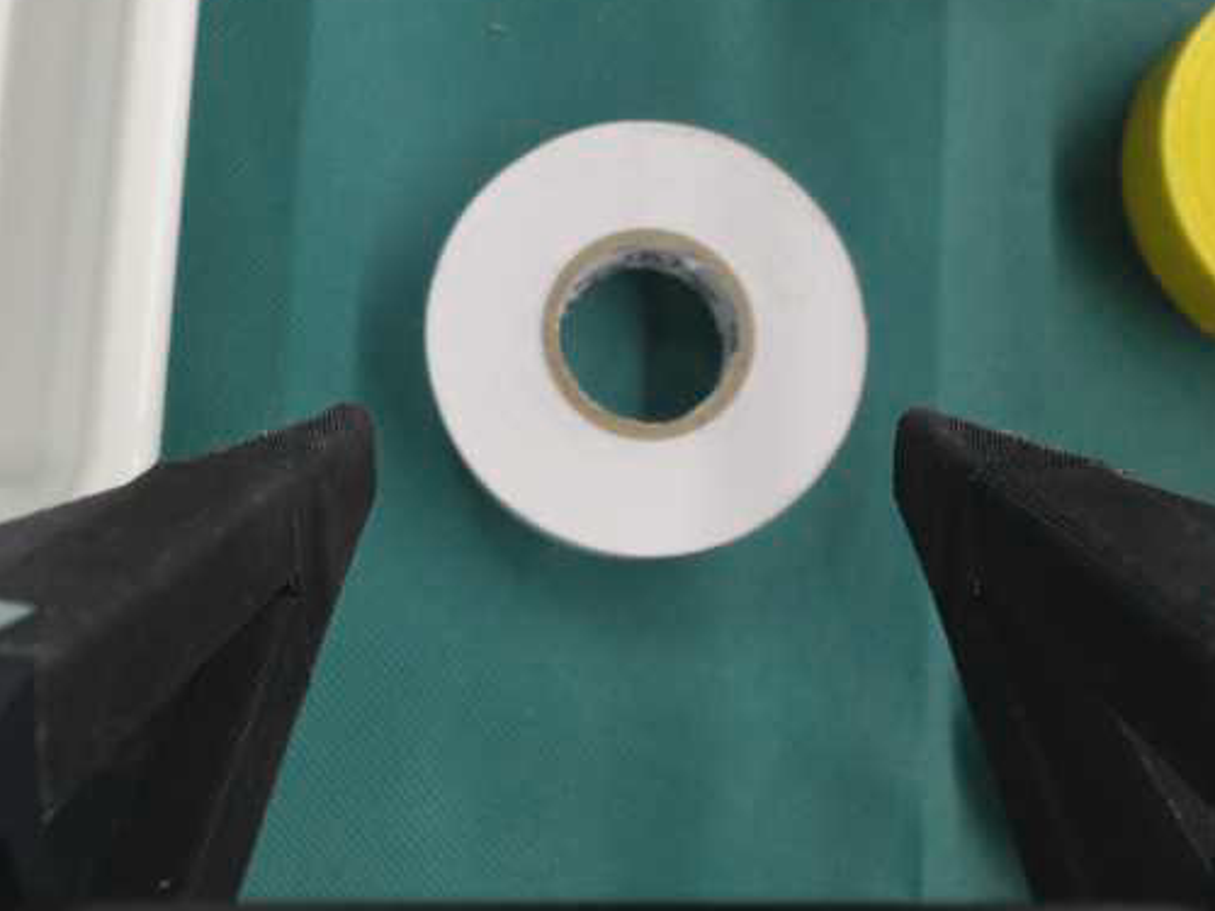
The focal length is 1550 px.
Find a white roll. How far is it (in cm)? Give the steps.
Pixel: (674, 197)
Endpoints: (426, 338), (866, 338)
Apparent size = 866 - 426 = 440 px
Real size ≈ 7.6 cm
Depth = focal length × real size / apparent size = 1550 × 7.6 / 440 = 26.8 cm
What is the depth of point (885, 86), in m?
0.30
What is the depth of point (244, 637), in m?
0.14
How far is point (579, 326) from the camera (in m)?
0.28
